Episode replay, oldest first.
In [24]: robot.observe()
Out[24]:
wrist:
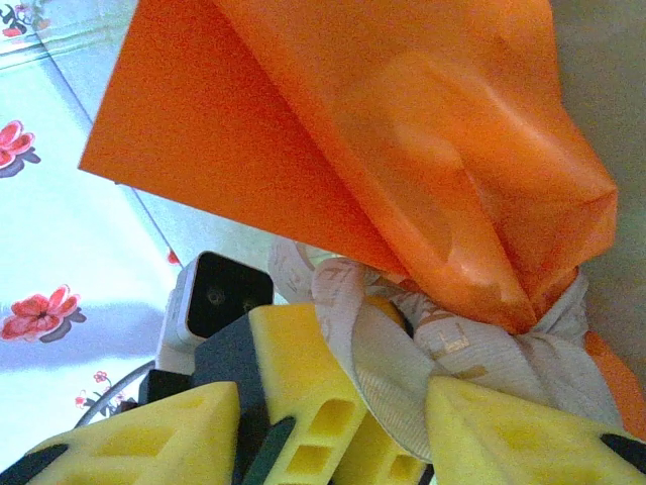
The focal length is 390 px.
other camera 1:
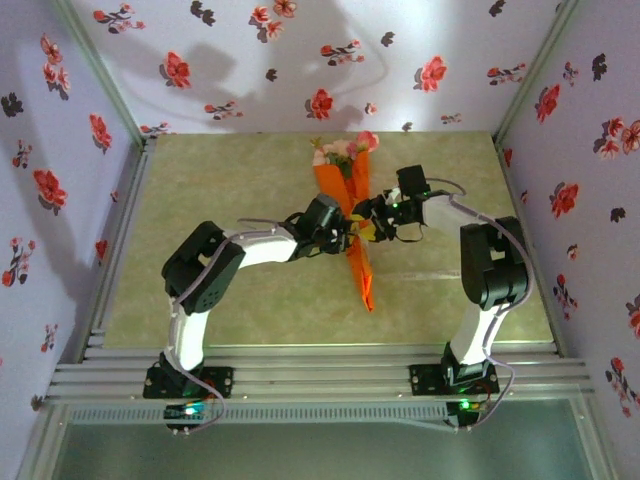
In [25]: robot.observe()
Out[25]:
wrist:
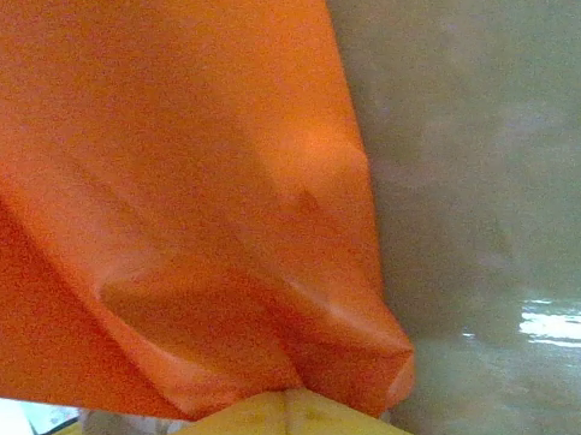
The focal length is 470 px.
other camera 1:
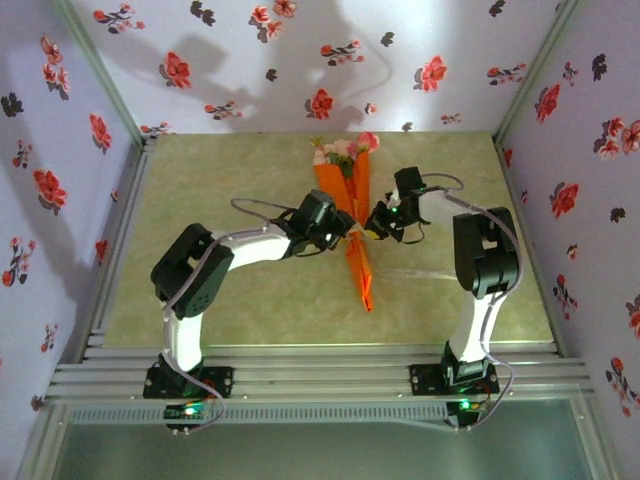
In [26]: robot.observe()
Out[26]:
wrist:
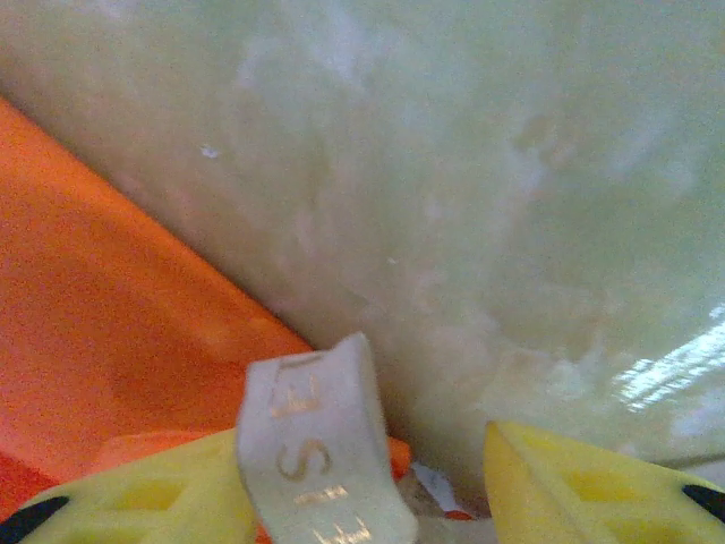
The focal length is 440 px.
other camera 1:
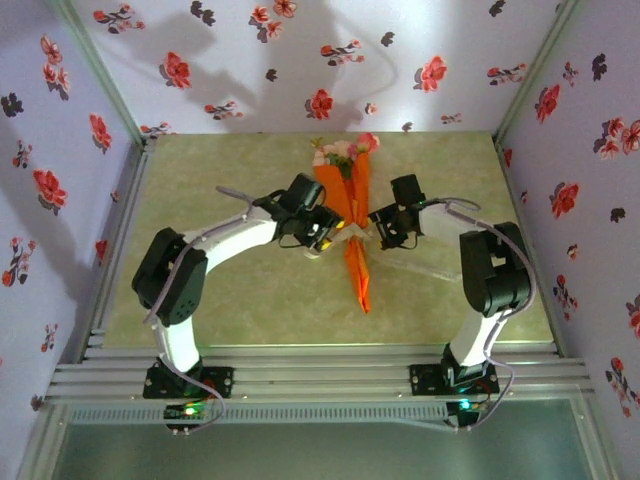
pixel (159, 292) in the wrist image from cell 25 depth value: 6.6 centimeters
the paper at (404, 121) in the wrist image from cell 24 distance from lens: 6.7 centimeters
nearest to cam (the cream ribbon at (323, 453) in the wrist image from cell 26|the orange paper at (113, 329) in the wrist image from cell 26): the cream ribbon
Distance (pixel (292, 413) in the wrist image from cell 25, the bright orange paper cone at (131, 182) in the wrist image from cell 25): 4.7 centimeters
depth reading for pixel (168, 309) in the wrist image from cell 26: 11.3 centimeters
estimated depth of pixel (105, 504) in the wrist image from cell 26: 6.4 centimeters
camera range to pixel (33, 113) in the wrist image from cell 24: 64.4 centimeters
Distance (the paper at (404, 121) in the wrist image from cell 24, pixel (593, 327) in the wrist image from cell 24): 10.4 centimeters
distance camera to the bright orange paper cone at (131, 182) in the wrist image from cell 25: 6.0 centimeters
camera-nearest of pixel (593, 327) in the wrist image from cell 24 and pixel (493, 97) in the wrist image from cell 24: pixel (493, 97) in the wrist image from cell 24
